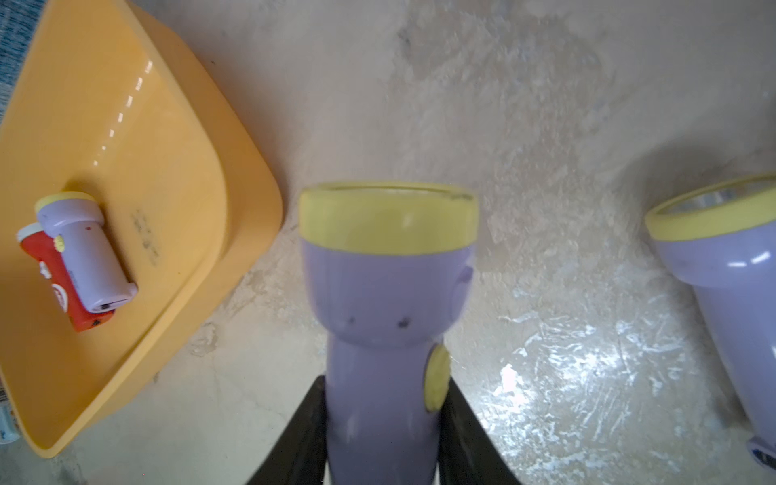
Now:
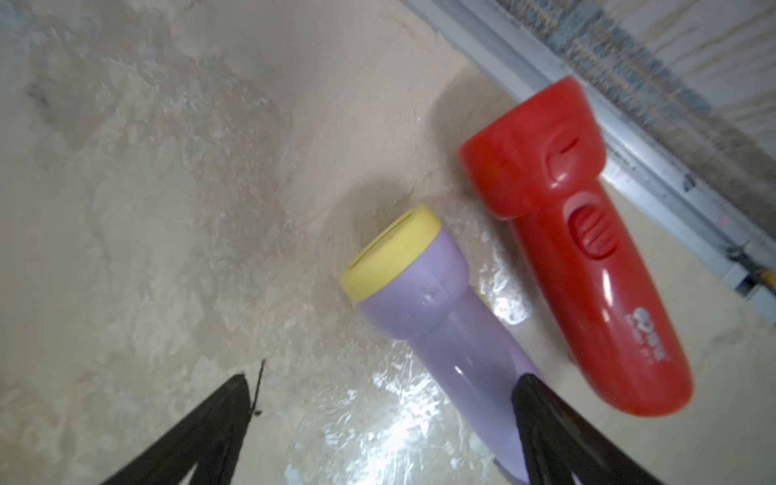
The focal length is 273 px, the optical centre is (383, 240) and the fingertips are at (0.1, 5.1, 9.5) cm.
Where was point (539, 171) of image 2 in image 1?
out of view
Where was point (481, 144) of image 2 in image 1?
out of view
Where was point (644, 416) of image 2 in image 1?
out of view
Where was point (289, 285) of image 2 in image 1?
[561, 220]
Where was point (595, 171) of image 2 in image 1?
out of view
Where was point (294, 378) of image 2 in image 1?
[538, 298]
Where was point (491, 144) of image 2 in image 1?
out of view
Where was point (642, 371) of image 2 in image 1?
out of view
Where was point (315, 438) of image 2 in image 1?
[540, 353]
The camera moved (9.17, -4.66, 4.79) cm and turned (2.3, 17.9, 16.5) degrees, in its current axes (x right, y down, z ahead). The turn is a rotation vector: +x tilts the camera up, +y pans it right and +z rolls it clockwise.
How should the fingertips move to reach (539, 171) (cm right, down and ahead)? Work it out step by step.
Same point in image 1: out of view, so can't triangulate
Depth: about 9.2 cm
Right of the camera = (x - centre x) * depth / focal length = (539 - 383) * 9.2 / 273 = 5.3 cm
Down from the camera = (y - centre y) * depth / focal length = (171 - 240) * 9.2 / 273 = -2.3 cm
From the fingertips = (right, down, depth) - fingertips = (5.3, -2.3, 9.2) - (0.1, 5.1, 9.5) = (5.2, -7.4, -0.3) cm
Between the fingers? no
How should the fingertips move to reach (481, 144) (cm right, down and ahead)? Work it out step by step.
Same point in image 1: out of view, so can't triangulate
Depth: about 9.8 cm
Right of the camera: about 3.5 cm
Down from the camera: about -3.2 cm
From the fingertips = (right, down, depth) - fingertips = (3.5, -3.2, 9.8) - (0.1, 5.1, 9.5) = (3.4, -8.3, 0.3) cm
Between the fingers? no
